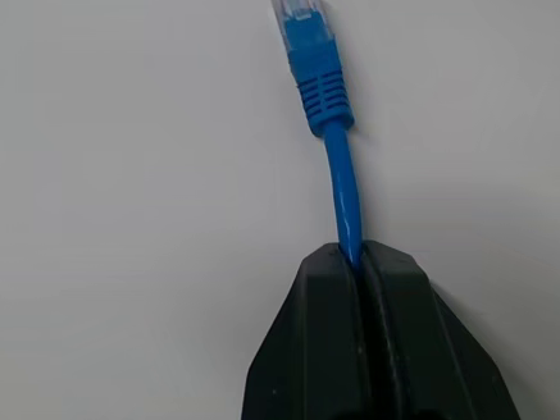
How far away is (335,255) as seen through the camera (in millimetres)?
86

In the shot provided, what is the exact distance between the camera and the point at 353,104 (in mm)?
118

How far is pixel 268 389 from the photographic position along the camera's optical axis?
63 millimetres

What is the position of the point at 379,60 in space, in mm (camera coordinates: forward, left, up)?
(121, -24, 36)

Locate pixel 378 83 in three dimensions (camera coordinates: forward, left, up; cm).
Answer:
(11.9, -2.4, 3.0)

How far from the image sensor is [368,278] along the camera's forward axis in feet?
0.263

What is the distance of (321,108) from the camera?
0.106 meters

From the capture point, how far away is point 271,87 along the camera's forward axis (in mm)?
121

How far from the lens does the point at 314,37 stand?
0.110 metres

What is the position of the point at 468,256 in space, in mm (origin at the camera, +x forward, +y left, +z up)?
(102, -39, -10)

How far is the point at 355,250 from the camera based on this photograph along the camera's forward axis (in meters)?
0.089

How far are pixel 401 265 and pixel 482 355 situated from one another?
0.019 m

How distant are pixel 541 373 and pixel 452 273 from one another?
0.024 m

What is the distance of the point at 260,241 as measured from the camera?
0.354 ft

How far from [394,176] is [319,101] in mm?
23
